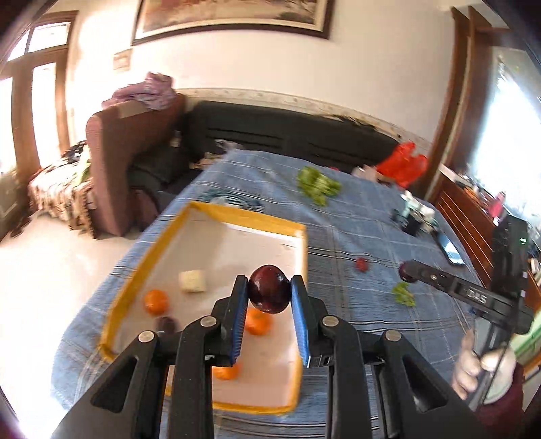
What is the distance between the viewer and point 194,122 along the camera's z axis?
4.778 ft

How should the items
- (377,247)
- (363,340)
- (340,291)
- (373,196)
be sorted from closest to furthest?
(363,340) → (340,291) → (377,247) → (373,196)

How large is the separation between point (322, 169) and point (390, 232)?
1.170ft

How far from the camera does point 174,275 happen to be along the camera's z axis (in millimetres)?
298

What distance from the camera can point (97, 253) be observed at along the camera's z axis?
114.1 centimetres

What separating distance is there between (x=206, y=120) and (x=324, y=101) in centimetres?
99.4

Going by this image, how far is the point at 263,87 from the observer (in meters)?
1.466

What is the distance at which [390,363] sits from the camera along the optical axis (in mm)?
50

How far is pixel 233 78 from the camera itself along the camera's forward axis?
1.432 meters

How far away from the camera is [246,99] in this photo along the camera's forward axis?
1.526m

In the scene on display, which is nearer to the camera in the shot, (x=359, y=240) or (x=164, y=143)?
(x=359, y=240)

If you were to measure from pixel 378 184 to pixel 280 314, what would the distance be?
26.51 inches

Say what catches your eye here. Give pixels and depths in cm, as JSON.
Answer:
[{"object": "tray", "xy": [206, 209], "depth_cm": 39.9}, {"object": "dark plum", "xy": [269, 289], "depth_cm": 11.0}, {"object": "oranges", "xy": [156, 301], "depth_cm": 23.0}]

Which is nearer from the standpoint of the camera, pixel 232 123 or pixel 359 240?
pixel 359 240

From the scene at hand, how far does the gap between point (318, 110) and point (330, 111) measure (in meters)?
0.102

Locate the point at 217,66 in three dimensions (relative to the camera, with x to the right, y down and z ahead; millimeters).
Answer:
(-452, -1400, 1367)

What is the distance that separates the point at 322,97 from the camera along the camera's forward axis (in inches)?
57.47

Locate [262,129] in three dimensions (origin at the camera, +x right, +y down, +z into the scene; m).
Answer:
(-0.053, -0.739, 1.456)
